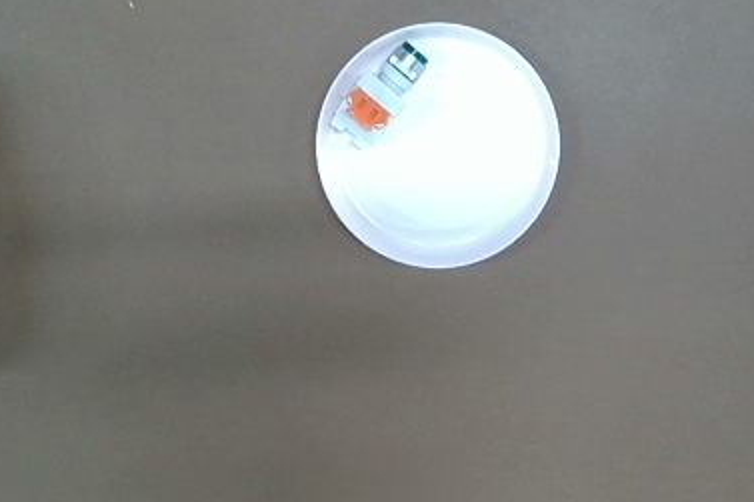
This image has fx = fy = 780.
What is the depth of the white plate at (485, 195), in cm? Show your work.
True size ≈ 18.6 cm
Opposite edges: (408, 265), (467, 27)
Size in pixels = √((467 - 408)² + (265 - 27)²) = 245 px
Distance = focal length · true size / size in pixels = 780 · 18.6 / 245 = 59.2 cm
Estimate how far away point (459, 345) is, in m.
0.627
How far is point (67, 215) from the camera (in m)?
0.611
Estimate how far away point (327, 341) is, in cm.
62.7
